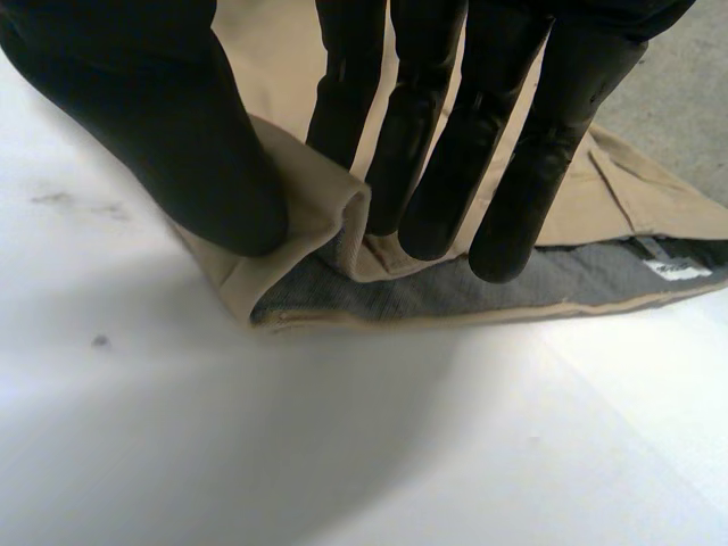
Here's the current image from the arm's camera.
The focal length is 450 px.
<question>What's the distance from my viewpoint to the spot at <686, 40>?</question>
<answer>55.7 centimeters.</answer>
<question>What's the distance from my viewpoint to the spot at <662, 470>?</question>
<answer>24.5 centimeters.</answer>
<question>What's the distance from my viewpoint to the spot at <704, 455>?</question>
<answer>25.8 centimeters.</answer>
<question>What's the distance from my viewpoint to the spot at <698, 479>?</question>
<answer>24.7 centimeters.</answer>
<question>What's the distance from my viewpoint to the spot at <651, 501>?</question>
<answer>23.2 centimeters.</answer>
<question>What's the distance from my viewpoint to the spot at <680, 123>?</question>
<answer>57.2 centimeters.</answer>
